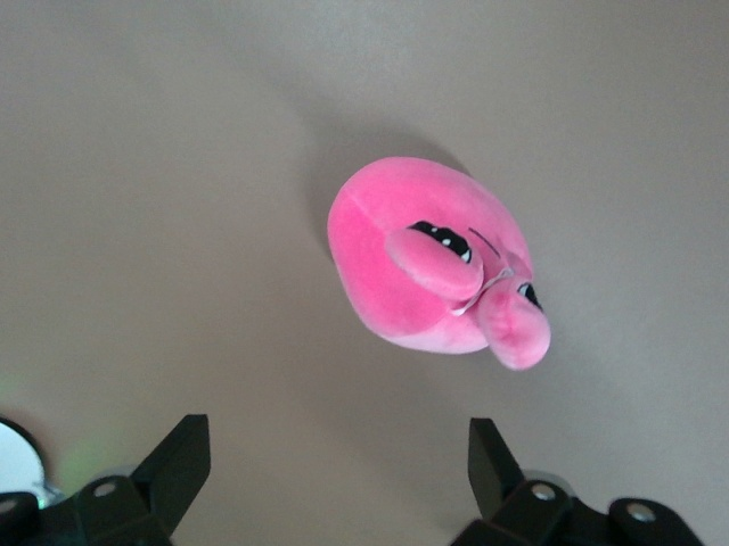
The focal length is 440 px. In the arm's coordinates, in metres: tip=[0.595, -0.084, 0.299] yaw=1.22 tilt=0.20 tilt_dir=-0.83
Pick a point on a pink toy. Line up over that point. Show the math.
Pink toy: pixel (431, 255)
Where the gripper would land: (373, 306)
Gap right in the picture ≈ 0.037 m
Gap up in the picture ≈ 0.050 m
Picture right, in the arm's axes = (cos(yaw), sin(yaw)) = (cos(1.22), sin(1.22)) = (0.344, 0.939)
Picture up, in the arm's axes = (-sin(yaw), cos(yaw)) = (-0.939, 0.344)
Move = gap right × picture right + gap up × picture up = 0.037 × (0.344, 0.939) + 0.050 × (-0.939, 0.344) = (-0.034, 0.052) m
New position = tip + move = (0.595, -0.084) + (-0.034, 0.052) = (0.561, -0.032) m
Distance to move = √((-0.034)² + 0.052²) = 0.062 m
Lined up already (within 0.02 m)? 0.062 ≥ 0.02, so no
